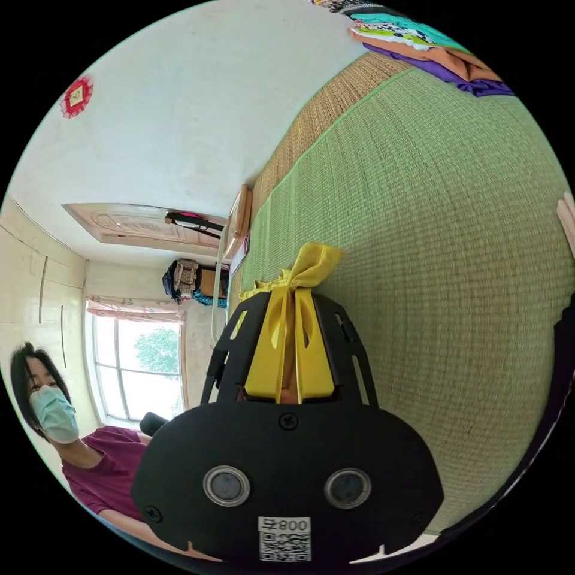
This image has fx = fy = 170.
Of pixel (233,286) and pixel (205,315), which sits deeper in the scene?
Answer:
Pixel (205,315)
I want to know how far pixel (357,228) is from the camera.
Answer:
~0.230 m
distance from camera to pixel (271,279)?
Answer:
~0.485 m
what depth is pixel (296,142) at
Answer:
~0.428 m
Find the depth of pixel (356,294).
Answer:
~0.224 m
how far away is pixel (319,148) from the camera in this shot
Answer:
~0.319 m
